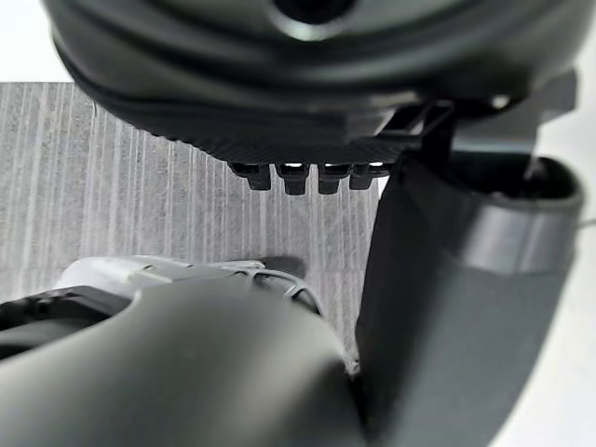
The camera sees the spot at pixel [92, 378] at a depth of 2.6 inches.
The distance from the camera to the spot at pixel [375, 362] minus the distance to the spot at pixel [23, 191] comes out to -17.6 inches.
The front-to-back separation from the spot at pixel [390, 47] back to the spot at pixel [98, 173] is 19.7 inches.
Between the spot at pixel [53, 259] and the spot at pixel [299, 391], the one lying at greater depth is the spot at pixel [53, 259].
